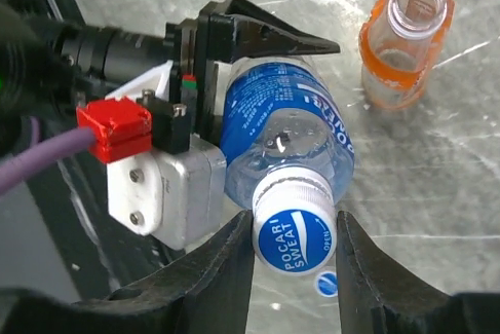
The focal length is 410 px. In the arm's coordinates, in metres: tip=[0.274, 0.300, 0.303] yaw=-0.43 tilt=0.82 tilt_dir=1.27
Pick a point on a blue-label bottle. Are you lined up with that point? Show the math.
Blue-label bottle: at (280, 112)
Where the gripper would land if lowered vertically: (294, 221)
Error right in the picture ~ -0.015 m
Error up in the picture ~ 0.044 m
Picture right, in the arm's axes = (cos(yaw), sin(yaw)) = (cos(-0.43), sin(-0.43)) = (0.909, -0.417)
Picture up, in the arm's axes = (-sin(yaw), cos(yaw)) = (0.417, 0.909)
Move = error right * picture right + error up * picture up = -0.015 * (0.909, -0.417) + 0.044 * (0.417, 0.909) = (0.005, 0.046) m
New position = tip + move = (0.274, 0.300) + (0.005, 0.046) = (0.279, 0.346) m
Distance to move = sqrt(0.005**2 + 0.046**2) = 0.046 m
Lined up (within 0.02 m)? 0.046 >= 0.02, so no
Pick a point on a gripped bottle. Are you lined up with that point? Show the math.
Gripped bottle: at (294, 235)
Where the gripper would land if lowered vertically: (294, 221)
Error right in the picture ~ 0.002 m
Error up in the picture ~ -0.002 m
Picture right, in the arm's axes = (cos(yaw), sin(yaw)) = (cos(-0.43), sin(-0.43)) = (0.909, -0.417)
Picture up, in the arm's axes = (-sin(yaw), cos(yaw)) = (0.417, 0.909)
Move = error right * picture right + error up * picture up = 0.002 * (0.909, -0.417) + (-0.002) * (0.417, 0.909) = (0.001, -0.003) m
New position = tip + move = (0.274, 0.300) + (0.001, -0.003) = (0.275, 0.297) m
Distance to move = sqrt(0.001**2 + (-0.003)**2) = 0.003 m
Lined up (within 0.02 m)? 0.003 < 0.02, so yes
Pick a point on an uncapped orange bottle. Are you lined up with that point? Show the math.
Uncapped orange bottle: at (406, 40)
Where the gripper would land if lowered vertically: (294, 221)
Error right in the picture ~ 0.046 m
Error up in the picture ~ 0.086 m
Picture right, in the arm's axes = (cos(yaw), sin(yaw)) = (cos(-0.43), sin(-0.43)) = (0.909, -0.417)
Picture up, in the arm's axes = (-sin(yaw), cos(yaw)) = (0.417, 0.909)
Move = error right * picture right + error up * picture up = 0.046 * (0.909, -0.417) + 0.086 * (0.417, 0.909) = (0.078, 0.059) m
New position = tip + move = (0.274, 0.300) + (0.078, 0.059) = (0.352, 0.359) m
Distance to move = sqrt(0.078**2 + 0.059**2) = 0.098 m
Lined up (within 0.02 m)? 0.098 >= 0.02, so no
